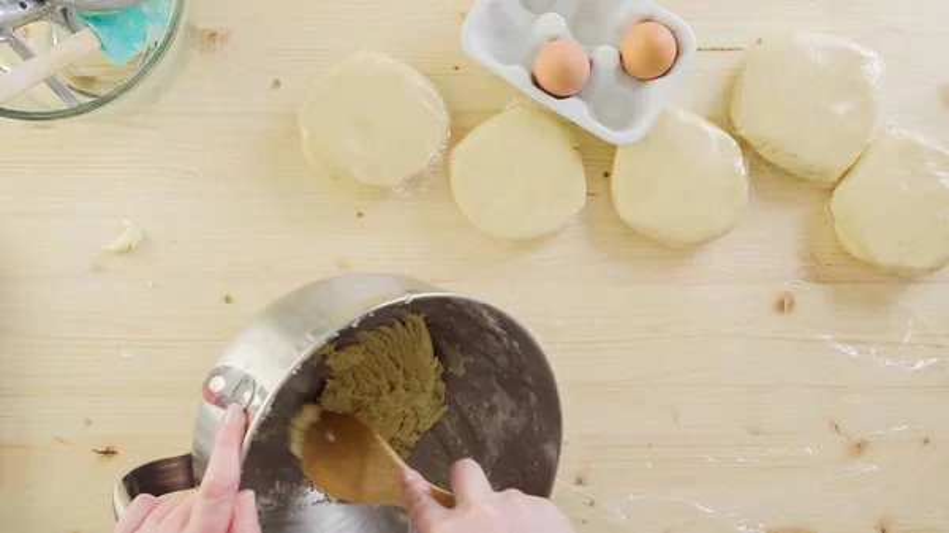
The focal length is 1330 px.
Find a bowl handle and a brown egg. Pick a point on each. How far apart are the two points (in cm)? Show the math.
Bowl handle: pixel (154, 481), depth ≈ 96.2 cm
Brown egg: pixel (649, 51), depth ≈ 114.1 cm
Offset in the image plane ≈ 51.0 cm
Depth offset = 114.1 − 96.2 = 17.9 cm
Straight-line distance = √(offset in the image plane² + depth offset²) = √(51.0² + 17.9²) = 54.1 cm
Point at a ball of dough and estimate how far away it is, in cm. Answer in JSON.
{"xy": [807, 103], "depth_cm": 118.2}
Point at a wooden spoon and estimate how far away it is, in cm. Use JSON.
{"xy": [351, 461], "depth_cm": 99.3}
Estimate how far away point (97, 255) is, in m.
1.19
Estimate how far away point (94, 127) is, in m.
1.20
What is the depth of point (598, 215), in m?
1.22
